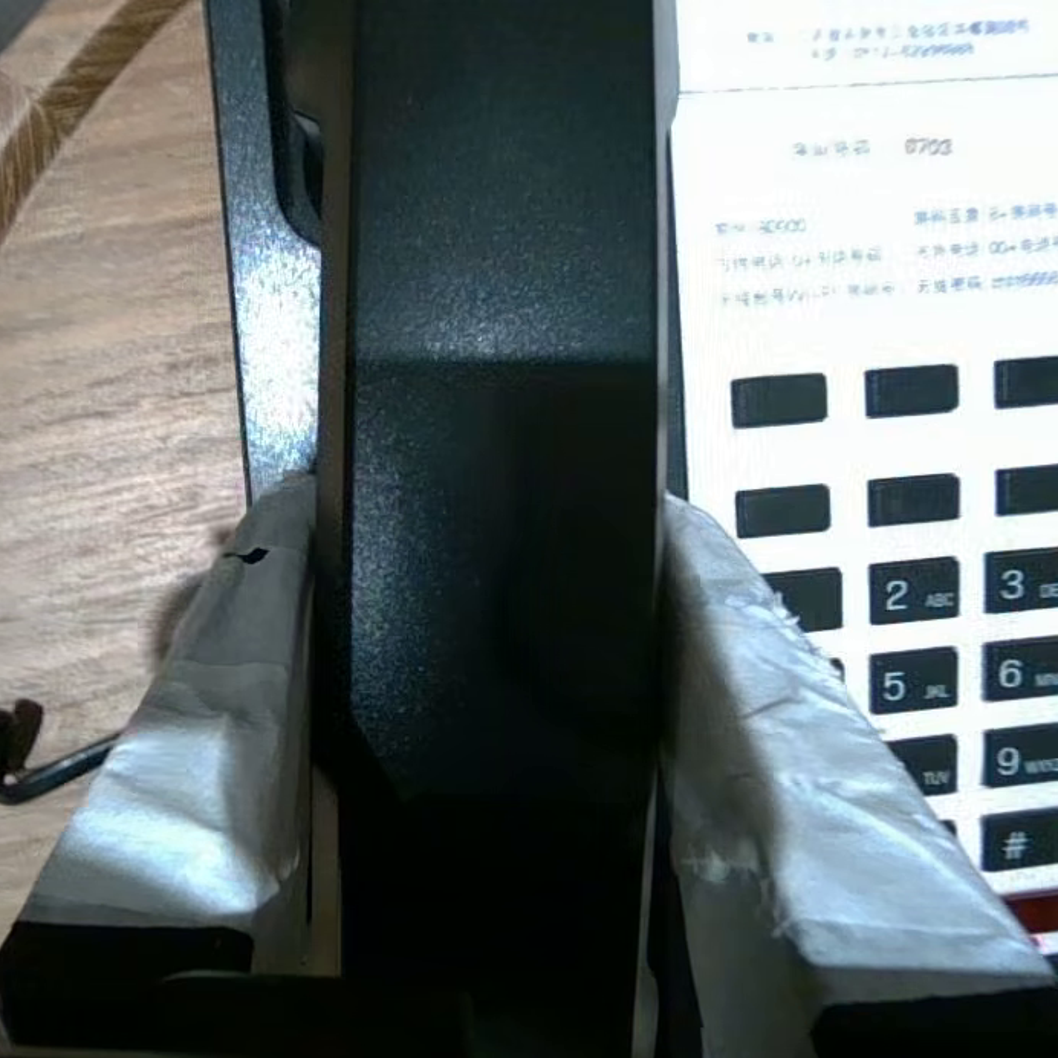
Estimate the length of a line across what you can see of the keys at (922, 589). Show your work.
Actual size ≈ 1.7 cm
Endpoints: (870, 594), (958, 587)
Size in pixels = sqrt((958 - 870)^2 + (594 - 587)^2) = 88 px
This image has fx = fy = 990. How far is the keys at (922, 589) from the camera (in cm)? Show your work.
Depth = focal length * actual size / size in pixels = 990 * 1.7 / 88 = 19.1 cm
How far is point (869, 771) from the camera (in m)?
0.073
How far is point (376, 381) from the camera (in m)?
0.093
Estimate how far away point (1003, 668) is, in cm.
18.3
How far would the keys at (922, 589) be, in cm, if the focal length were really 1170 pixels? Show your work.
Depth = focal length * actual size / size in pixels = 1170 * 1.7 / 88 = 22.6 cm
